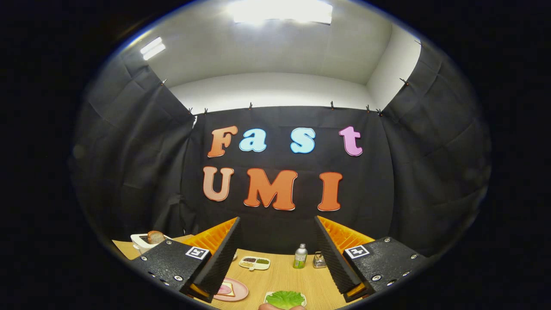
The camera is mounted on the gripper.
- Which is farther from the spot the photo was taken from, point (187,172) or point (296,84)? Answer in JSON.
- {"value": "point (296,84)"}
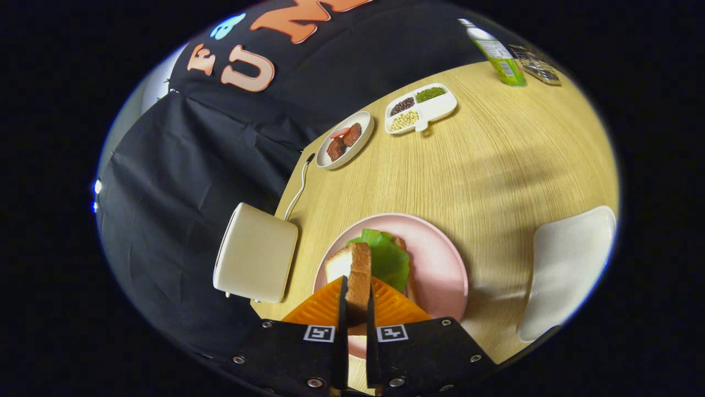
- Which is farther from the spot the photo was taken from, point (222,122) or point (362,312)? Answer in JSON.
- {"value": "point (222,122)"}
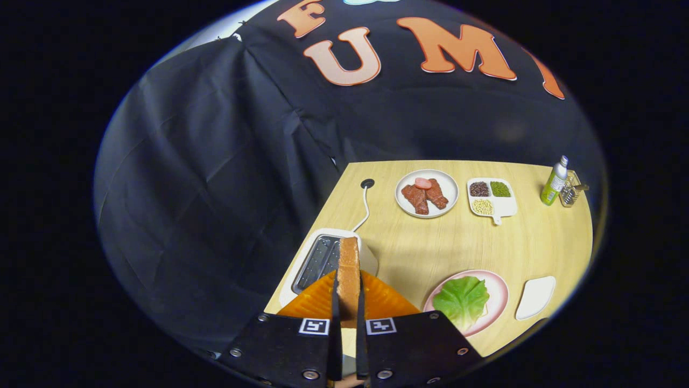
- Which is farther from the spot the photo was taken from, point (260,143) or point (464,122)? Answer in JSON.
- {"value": "point (260,143)"}
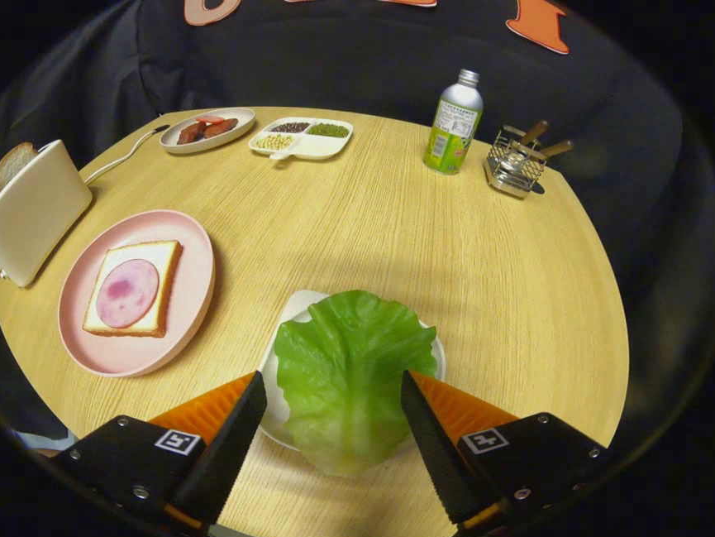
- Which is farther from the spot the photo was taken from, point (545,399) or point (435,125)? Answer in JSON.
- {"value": "point (435,125)"}
